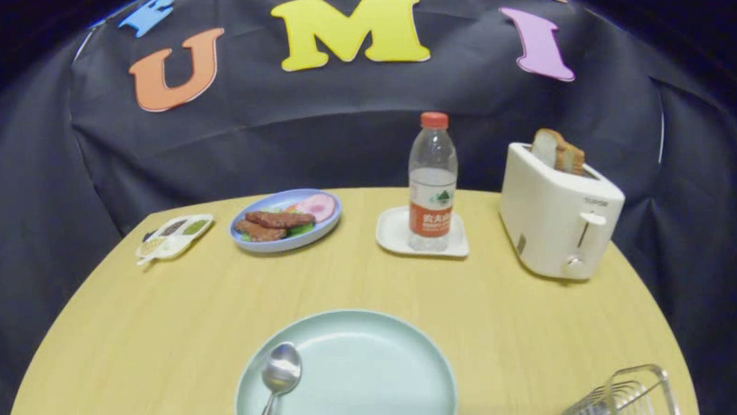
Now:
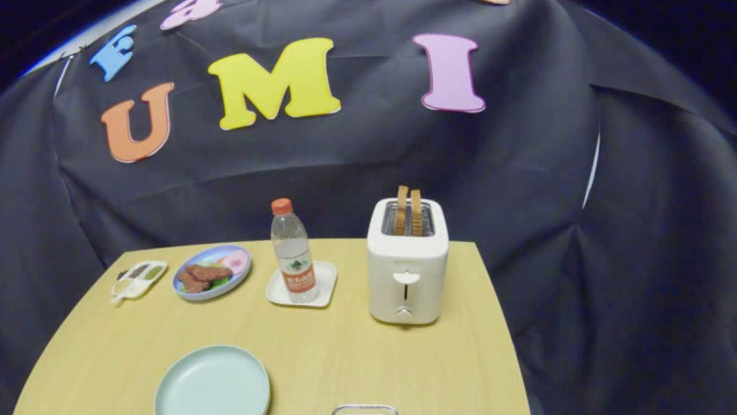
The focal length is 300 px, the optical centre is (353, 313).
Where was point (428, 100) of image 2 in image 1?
[523, 62]
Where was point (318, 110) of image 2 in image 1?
[404, 56]
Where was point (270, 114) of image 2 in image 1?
[347, 57]
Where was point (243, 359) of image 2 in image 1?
[382, 325]
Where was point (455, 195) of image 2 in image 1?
hidden
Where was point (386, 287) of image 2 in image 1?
[566, 229]
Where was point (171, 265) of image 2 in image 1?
[220, 217]
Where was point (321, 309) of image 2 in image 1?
[459, 259]
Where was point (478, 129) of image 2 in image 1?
[561, 98]
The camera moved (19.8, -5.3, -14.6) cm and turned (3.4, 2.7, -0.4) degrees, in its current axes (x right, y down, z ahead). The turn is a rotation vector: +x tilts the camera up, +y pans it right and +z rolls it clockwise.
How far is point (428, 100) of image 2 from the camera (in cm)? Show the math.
Same point in image 1: (523, 62)
Lens distortion: too large to triangulate
Depth by eye ≈ 54.8 cm
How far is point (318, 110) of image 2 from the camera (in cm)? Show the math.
Same point in image 1: (404, 56)
Lens distortion: too large to triangulate
Depth by eye ≈ 61.0 cm
